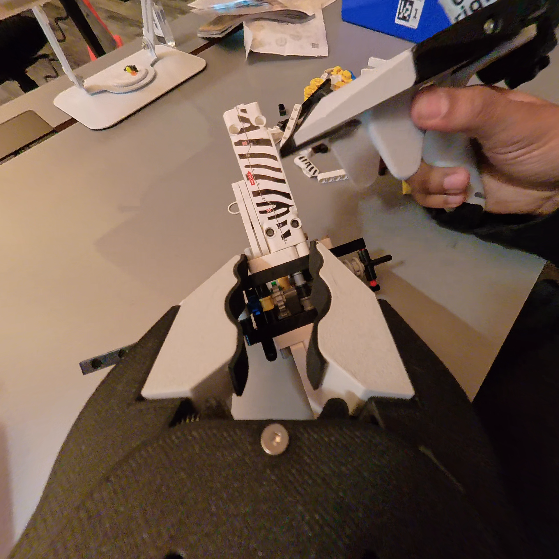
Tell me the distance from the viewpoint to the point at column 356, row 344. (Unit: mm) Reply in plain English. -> The image puts the point at column 356, row 344 at a depth of 77 mm.
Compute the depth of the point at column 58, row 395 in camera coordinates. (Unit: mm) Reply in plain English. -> Measured from the camera, the point at column 58, row 395 is 182 mm away.
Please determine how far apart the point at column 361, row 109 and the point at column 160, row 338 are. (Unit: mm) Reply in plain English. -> As the crow flies, the point at column 361, row 109 to the point at column 160, row 338 is 143 mm.
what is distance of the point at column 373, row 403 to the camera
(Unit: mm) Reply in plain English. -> The point at column 373, row 403 lies at roughly 62 mm from the camera.
